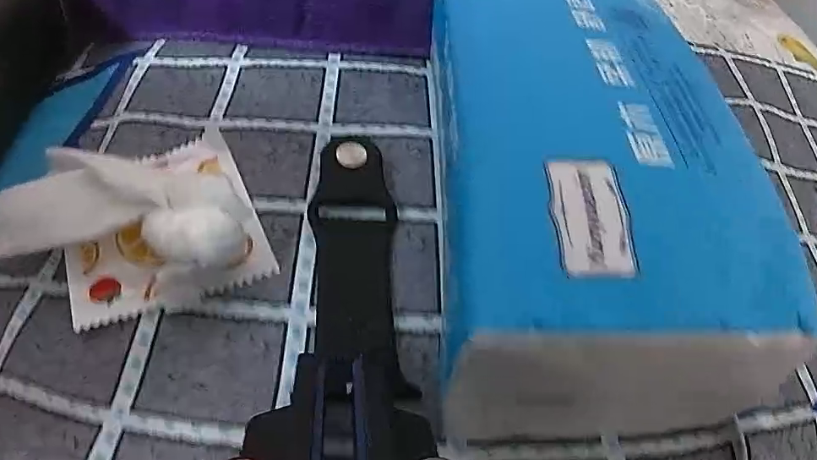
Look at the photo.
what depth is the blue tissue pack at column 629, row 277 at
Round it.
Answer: 0.08 meters
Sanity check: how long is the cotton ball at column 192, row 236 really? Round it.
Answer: 0.03 meters
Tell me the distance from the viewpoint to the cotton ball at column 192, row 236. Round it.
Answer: 0.13 meters
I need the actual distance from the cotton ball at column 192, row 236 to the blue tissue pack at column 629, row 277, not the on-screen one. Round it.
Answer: 0.10 meters
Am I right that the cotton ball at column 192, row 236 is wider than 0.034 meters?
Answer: no
